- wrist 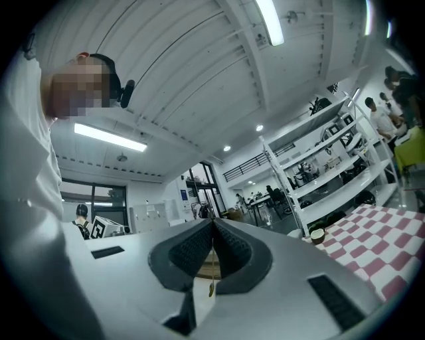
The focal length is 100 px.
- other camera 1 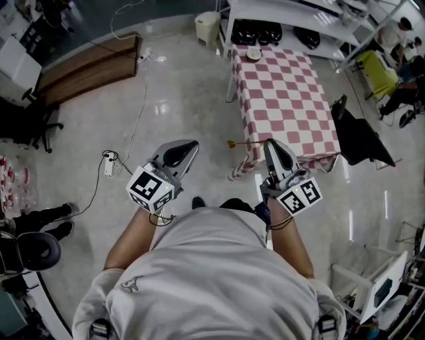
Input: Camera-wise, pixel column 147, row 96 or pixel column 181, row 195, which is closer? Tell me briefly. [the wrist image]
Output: It's pixel column 147, row 96.
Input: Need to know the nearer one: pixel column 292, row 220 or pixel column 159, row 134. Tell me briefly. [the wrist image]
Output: Pixel column 159, row 134 is the nearer one.
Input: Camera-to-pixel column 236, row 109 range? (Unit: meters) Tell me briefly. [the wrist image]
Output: About 1.90m from the camera.
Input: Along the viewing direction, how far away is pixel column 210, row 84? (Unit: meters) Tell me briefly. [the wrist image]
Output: I'd say 1.30m.
